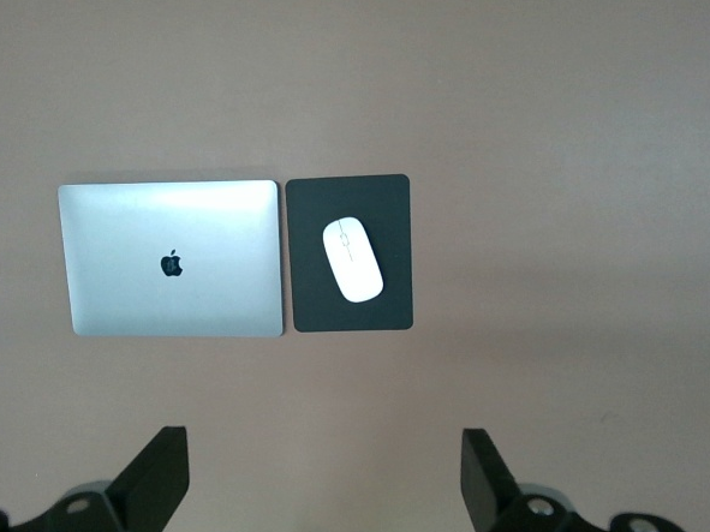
> Is the white mouse at 353,258 less than 30 cm from the camera?
A. No
B. Yes
A.
> distance camera the closed silver laptop at 169,259
A. 29 cm
B. 63 cm
B.
> I want the one farther from the camera, the point at 640,13 or the point at 418,531.
A. the point at 640,13
B. the point at 418,531
B.
> I'm wondering how far the point at 525,418 is from the white mouse at 353,258.
A. 109 cm
B. 33 cm
C. 18 cm
D. 60 cm
B.
> Depth estimate for the point at 357,148, please.
A. 61 cm
B. 34 cm
A.
> How far into the scene is the point at 478,302, counting from the camera?
A. 38 cm
B. 63 cm
B.
